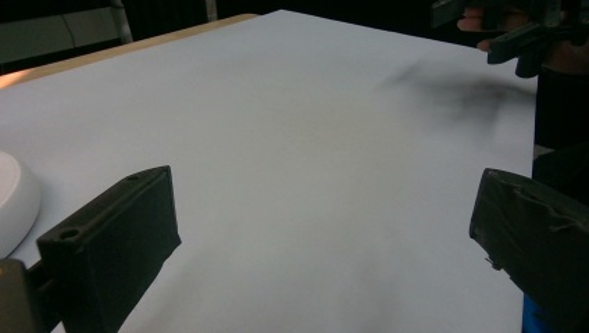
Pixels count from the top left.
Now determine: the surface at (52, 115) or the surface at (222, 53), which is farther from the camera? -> The surface at (222, 53)
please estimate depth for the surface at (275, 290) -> 165 millimeters
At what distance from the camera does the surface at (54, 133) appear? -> 268 millimeters
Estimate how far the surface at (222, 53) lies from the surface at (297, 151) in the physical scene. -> 255 millimeters
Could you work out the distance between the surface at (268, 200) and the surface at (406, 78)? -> 291 millimeters
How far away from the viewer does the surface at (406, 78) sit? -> 406 millimeters
